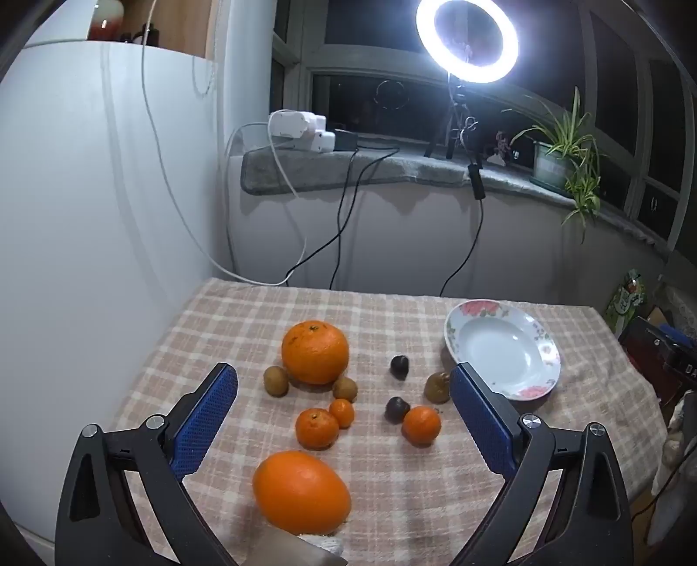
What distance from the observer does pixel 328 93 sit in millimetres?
969

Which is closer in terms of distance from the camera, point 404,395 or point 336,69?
point 404,395

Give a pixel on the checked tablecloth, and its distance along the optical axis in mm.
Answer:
(392, 479), 193 mm

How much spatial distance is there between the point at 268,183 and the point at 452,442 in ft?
1.617

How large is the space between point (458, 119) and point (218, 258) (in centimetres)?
57.8

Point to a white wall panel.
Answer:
[87,217]

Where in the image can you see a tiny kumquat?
[342,412]

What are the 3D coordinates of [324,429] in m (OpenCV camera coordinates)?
(-0.016, 0.122, 0.210)

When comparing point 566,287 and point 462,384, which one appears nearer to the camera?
point 462,384

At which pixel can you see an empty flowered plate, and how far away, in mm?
(500, 348), 322 mm

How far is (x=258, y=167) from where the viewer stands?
44.3 centimetres

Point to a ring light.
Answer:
[467, 42]

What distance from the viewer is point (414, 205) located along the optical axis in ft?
1.602

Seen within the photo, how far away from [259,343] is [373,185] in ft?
1.117

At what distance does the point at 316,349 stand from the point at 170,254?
263mm

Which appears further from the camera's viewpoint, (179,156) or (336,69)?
(336,69)

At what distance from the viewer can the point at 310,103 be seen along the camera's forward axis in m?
0.989

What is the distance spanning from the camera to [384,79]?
91.5 centimetres

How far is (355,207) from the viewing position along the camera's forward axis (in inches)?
19.54

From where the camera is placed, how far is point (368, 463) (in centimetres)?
20.7

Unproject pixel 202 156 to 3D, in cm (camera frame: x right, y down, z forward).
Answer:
(-24.3, -22.8, 37.4)

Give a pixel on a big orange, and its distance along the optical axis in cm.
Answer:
(315, 352), 25.8 cm

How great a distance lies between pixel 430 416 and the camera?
217 mm
